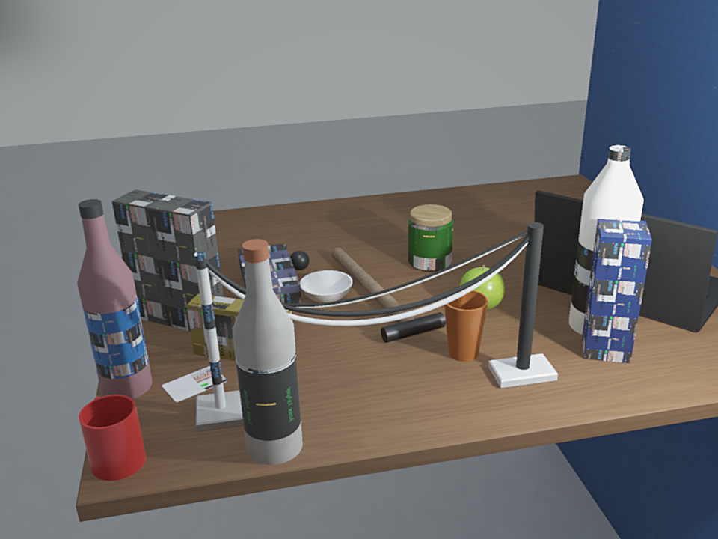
Prompt: I want the one farther from the camera, the ball at pixel (300, 260) or the box at pixel (166, 251). Return JSON.
Response: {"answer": "ball"}

Prompt: More than 0.8 meters between the camera and the cup at pixel (465, 325)? Return JSON.
Response: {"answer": true}

Prompt: What depth would a depth sensor at the camera report for pixel (677, 39) (m)? Return JSON.
Response: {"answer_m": 1.47}

Prompt: Who is nearer to the camera, pixel (494, 278) or pixel (7, 283)? Return JSON.
Response: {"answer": "pixel (494, 278)"}

Prompt: What's the depth of the jar at pixel (430, 237) in this frame (m)? Return JSON.
Response: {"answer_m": 1.41}

Prompt: Less than 2 meters from the camera: is that where pixel (137, 259) is? Return JSON.
Response: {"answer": true}

Prompt: For this image, determine the depth of pixel (578, 284). (Unit: m) Return JSON.
Response: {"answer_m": 1.21}

